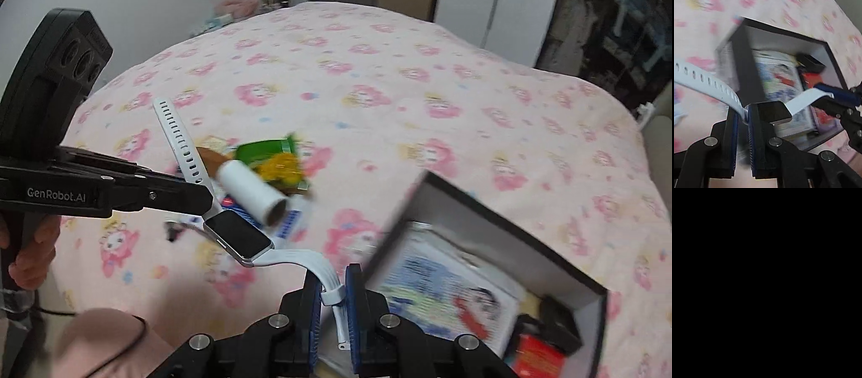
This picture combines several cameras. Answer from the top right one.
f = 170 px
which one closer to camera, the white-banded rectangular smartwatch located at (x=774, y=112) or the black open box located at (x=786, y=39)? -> The white-banded rectangular smartwatch is the nearer one.
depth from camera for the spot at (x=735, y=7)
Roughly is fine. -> The spot at (x=735, y=7) sits about 41 centimeters away.
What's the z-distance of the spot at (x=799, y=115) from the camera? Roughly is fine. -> The camera is 36 centimeters from the spot at (x=799, y=115).
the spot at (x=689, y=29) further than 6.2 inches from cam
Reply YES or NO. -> YES
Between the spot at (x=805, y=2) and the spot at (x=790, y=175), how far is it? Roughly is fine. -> Around 75 centimeters, point to point.
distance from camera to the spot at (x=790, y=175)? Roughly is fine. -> Looks like 7 centimeters.
